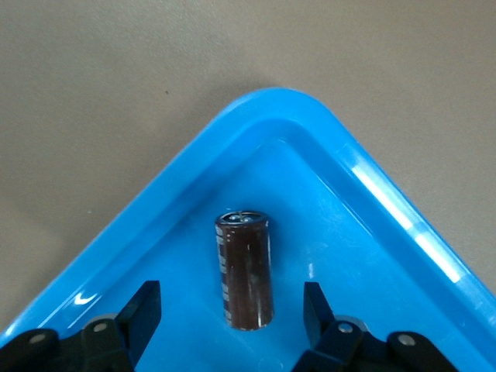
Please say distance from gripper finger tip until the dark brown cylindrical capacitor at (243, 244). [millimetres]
Something like 35 millimetres.
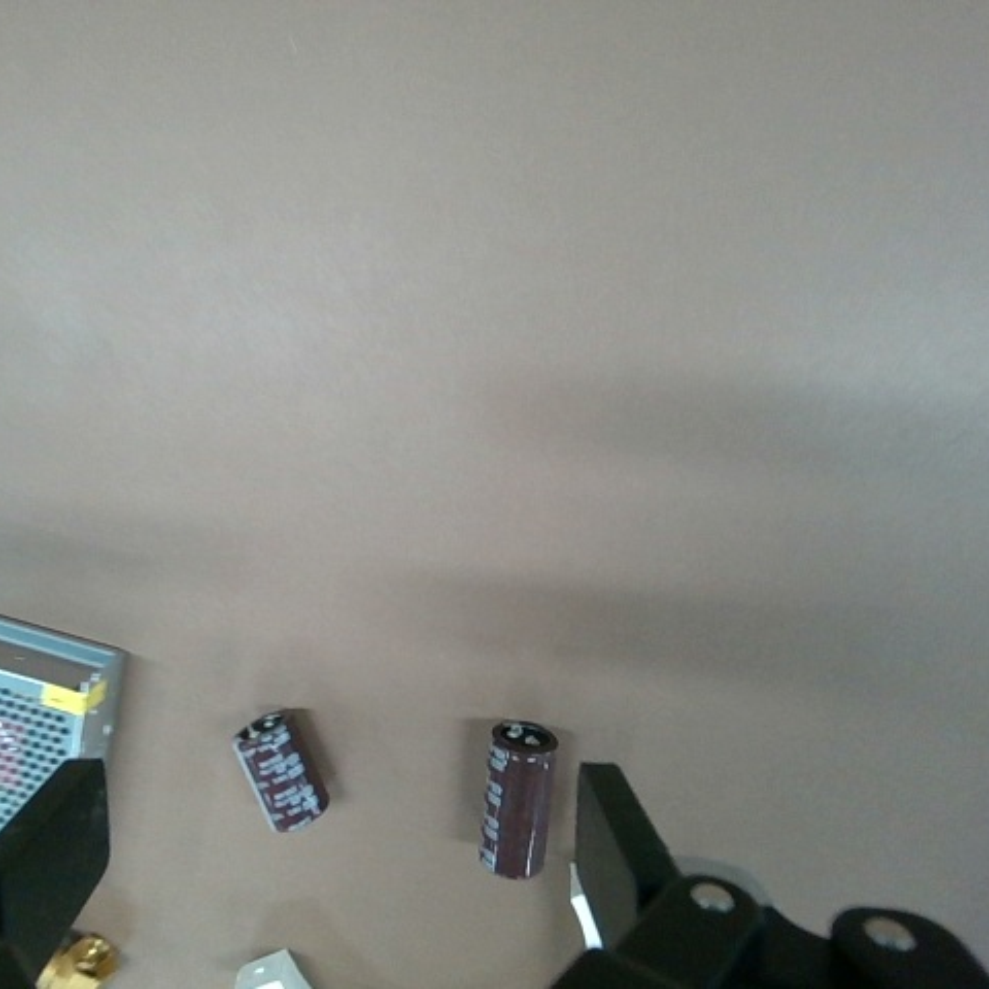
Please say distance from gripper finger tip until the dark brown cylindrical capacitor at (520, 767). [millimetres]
Something like 197 millimetres.
